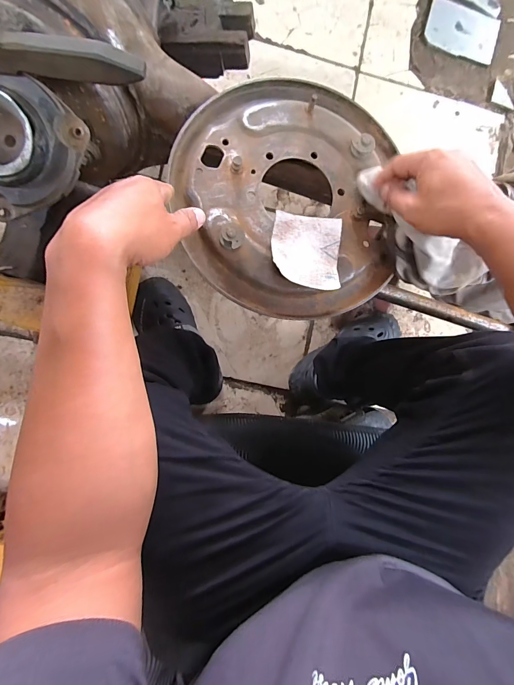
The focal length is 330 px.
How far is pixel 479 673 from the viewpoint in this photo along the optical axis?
0.627ft

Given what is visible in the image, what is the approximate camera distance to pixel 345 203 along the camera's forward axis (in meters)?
0.417

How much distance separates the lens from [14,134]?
0.346 m

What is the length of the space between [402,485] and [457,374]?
136 millimetres

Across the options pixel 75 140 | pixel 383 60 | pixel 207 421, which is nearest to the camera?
pixel 75 140

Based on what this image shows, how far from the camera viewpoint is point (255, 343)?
753mm

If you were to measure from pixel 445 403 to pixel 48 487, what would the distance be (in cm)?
37.0

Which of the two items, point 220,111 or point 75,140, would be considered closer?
point 75,140

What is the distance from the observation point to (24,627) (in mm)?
181

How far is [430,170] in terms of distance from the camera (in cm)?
31.2

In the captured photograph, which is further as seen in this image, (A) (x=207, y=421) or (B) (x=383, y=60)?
(B) (x=383, y=60)

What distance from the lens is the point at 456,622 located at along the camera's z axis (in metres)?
0.227

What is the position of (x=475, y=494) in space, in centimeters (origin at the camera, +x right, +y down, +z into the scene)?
(22.5, 15.7, 34.3)

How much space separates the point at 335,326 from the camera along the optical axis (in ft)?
2.540

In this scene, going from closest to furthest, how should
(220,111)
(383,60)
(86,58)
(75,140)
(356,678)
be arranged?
(356,678) < (86,58) < (75,140) < (220,111) < (383,60)

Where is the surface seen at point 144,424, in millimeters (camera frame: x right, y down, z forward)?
(-82, 60, 243)

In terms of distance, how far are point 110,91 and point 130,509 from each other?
43.1 centimetres

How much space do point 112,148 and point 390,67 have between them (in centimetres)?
76.6

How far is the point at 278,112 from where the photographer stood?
411mm

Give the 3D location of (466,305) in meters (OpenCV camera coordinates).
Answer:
(0.314, -0.055, 0.500)

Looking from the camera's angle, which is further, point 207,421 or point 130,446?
point 207,421

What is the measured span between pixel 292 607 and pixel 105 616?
0.147 metres

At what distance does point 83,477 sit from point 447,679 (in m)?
0.248
